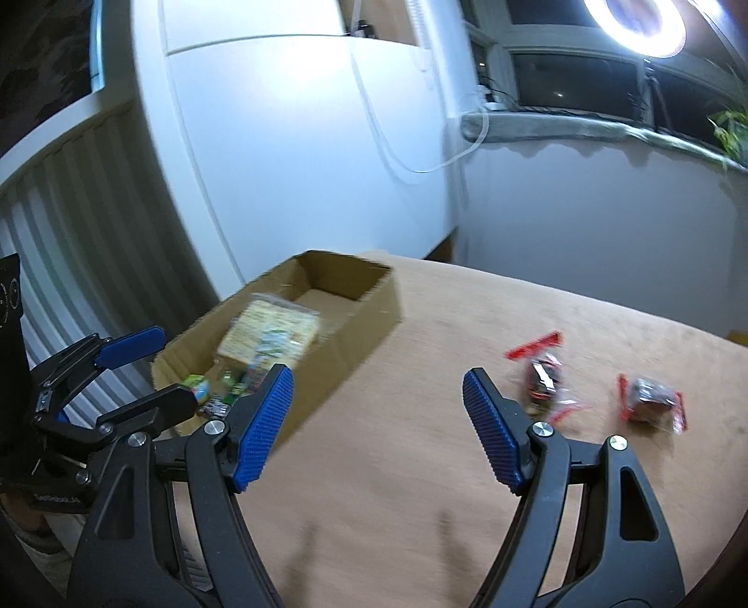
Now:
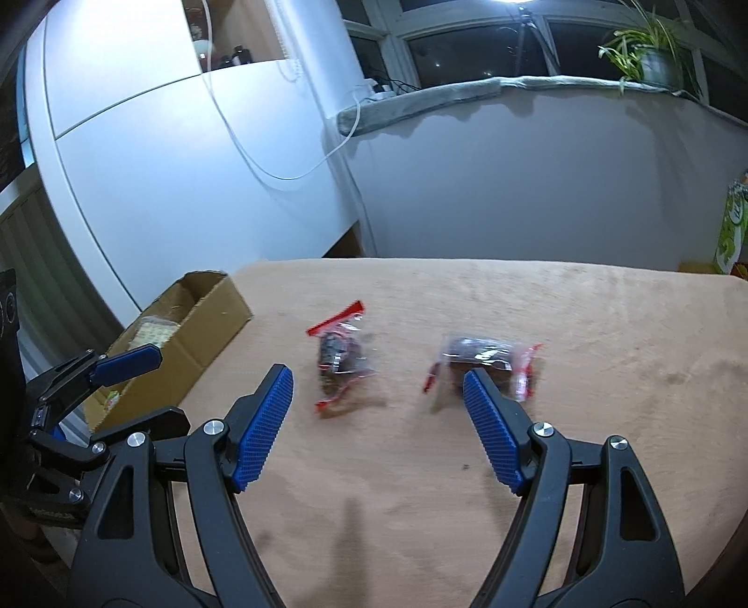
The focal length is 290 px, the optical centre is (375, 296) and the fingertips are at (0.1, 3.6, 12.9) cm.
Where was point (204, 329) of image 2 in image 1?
[362, 327]
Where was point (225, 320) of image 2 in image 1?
[381, 320]
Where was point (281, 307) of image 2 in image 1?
[440, 315]
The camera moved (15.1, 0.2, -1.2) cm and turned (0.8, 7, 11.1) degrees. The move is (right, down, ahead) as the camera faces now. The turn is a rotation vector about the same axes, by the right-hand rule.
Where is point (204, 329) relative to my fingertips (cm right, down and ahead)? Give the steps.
Match in image 1: (362, 327)
Lens distortion: too large to triangulate
Depth ≈ 27.7 cm
Right of the camera ≈ -18.9 cm
Down from the camera ≈ 3.6 cm
From the fingertips = (right, down, depth) - fingertips = (-18.9, 3.6, 27.7) - (0.1, 3.6, 12.9) = (-19.0, 0.0, 14.8) cm
Between the fingers? no
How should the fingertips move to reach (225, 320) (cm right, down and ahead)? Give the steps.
Match in image 1: (381, 320)
Lens distortion: too large to triangulate
Depth ≈ 30.4 cm
Right of the camera ≈ -17.5 cm
Down from the camera ≈ 2.9 cm
From the fingertips = (right, down, depth) - fingertips = (-17.5, 2.9, 30.4) - (0.1, 3.6, 12.9) = (-17.6, -0.7, 17.5) cm
Between the fingers? no
